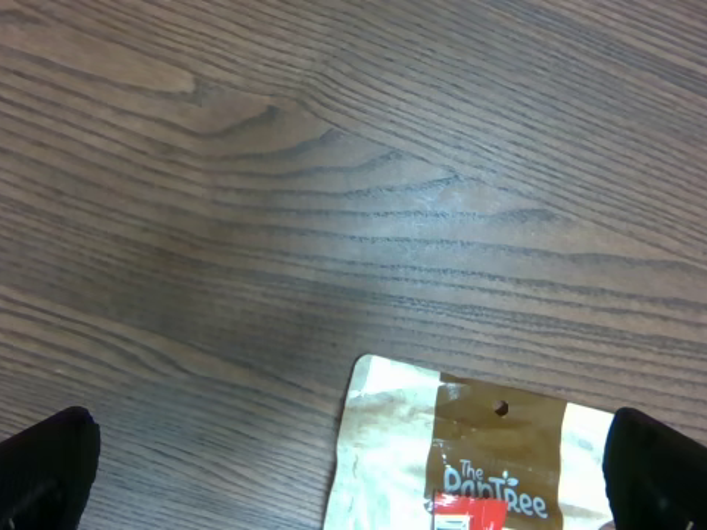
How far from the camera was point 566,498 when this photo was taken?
0.817ft

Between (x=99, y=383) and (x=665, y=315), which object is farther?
(x=665, y=315)

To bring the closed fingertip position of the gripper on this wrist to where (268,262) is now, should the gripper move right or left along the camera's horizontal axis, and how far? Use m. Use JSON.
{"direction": "left", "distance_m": 0.039}

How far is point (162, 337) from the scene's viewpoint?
23.3cm

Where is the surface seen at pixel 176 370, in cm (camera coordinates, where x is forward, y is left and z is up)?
(23.5, 8.8, -5.2)

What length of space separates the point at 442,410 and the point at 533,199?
118 millimetres

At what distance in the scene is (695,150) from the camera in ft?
0.83

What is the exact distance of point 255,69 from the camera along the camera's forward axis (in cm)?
22.9

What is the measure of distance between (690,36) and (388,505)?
0.29 m

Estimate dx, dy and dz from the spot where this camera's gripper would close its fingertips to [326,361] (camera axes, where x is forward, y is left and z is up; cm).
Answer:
(14.6, 1.1, -1.5)

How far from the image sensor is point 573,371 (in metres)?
0.26

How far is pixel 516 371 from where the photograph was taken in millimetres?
252

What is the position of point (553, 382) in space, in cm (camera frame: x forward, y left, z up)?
(25.4, -10.6, -6.2)

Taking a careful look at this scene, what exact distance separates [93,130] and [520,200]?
213mm

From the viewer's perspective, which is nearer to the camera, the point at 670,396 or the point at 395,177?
the point at 395,177

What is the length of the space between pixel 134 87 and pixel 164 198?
0.05 metres

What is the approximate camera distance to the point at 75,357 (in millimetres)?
230

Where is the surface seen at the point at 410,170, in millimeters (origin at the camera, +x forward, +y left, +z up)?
(240, -28, 47)

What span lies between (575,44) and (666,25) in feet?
0.17

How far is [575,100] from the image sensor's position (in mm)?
246

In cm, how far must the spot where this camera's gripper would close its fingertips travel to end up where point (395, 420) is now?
15.8

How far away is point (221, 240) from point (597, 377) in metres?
0.21

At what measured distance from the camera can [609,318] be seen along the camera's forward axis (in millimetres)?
255

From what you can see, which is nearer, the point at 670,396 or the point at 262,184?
the point at 262,184

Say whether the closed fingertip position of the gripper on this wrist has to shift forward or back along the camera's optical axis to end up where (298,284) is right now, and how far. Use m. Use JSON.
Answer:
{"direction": "forward", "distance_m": 0.143}
